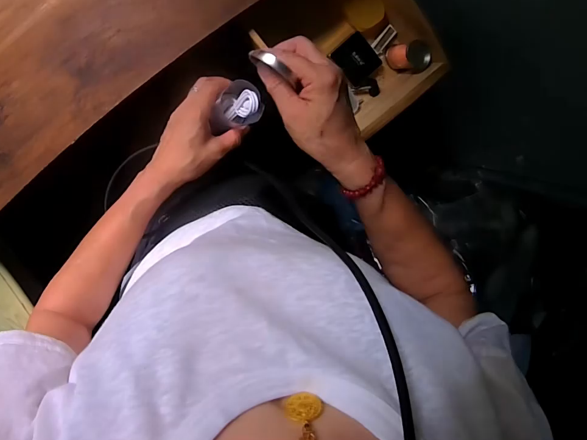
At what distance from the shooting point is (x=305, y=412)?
0.188 meters

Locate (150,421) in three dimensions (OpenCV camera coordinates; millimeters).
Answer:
(-65, 104, 159)

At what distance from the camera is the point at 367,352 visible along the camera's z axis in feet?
0.723

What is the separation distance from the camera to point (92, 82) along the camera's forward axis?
409 millimetres

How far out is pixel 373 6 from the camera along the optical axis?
21.88 inches

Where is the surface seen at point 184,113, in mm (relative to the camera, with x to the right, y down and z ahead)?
(-110, -109, 362)

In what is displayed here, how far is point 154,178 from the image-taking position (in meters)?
0.357

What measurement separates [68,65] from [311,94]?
0.338m

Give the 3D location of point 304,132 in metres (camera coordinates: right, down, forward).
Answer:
(0.010, -0.071, 0.304)

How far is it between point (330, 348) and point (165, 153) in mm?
257

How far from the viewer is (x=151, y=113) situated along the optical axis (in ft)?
1.961

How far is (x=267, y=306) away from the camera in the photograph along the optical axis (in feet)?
0.745

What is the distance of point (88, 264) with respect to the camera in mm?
337

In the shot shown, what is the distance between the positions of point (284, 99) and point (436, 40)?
15.01 inches

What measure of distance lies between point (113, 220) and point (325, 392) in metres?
0.269

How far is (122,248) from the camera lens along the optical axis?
349mm

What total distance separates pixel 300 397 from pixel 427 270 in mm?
209
